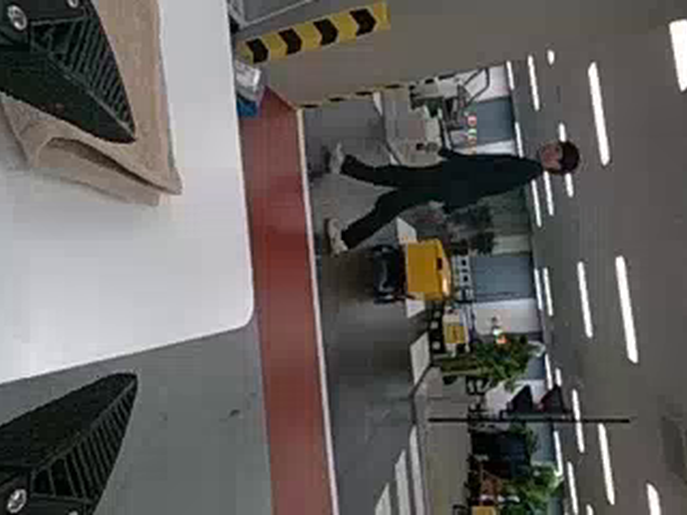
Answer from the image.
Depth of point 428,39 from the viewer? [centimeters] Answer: 241.2 cm
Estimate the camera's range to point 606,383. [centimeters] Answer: 719.9 cm
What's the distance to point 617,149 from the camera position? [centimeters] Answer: 549.1 cm
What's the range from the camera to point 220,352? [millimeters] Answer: 1948 mm
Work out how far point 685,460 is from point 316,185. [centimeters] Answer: 426.3 cm
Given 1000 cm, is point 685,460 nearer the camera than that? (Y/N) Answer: Y
